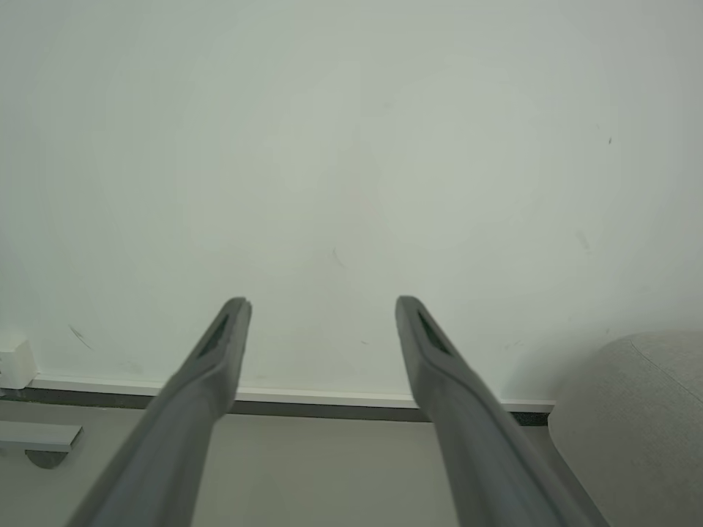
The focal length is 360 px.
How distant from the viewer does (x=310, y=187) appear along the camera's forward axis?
1.767 feet

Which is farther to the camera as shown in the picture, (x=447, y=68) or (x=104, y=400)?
(x=104, y=400)

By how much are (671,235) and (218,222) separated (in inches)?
30.54

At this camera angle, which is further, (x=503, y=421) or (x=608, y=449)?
(x=608, y=449)

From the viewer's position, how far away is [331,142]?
0.516 m

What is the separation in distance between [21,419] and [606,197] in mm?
1089

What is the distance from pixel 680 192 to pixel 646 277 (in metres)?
0.158

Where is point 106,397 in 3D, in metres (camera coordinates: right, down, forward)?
(-0.466, 0.258, 0.635)

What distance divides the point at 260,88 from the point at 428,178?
10.91 inches

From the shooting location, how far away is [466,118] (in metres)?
0.531

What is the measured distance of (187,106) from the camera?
1.530 feet

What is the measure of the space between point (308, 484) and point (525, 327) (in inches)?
18.88

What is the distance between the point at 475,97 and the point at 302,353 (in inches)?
19.89

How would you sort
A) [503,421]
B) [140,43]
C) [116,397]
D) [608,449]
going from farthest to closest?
[116,397] → [608,449] → [140,43] → [503,421]

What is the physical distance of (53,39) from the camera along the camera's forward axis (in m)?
0.406

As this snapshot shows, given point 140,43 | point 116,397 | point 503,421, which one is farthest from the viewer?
point 116,397

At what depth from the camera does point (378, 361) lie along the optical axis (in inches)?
27.50

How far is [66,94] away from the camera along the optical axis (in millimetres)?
434

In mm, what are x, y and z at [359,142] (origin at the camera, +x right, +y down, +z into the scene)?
(10, -176, 523)

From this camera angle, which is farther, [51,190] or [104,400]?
[104,400]

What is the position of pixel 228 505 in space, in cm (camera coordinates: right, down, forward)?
(-19.4, 38.3, 54.9)

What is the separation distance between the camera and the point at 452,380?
7.7 cm

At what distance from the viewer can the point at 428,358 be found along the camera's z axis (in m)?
0.083
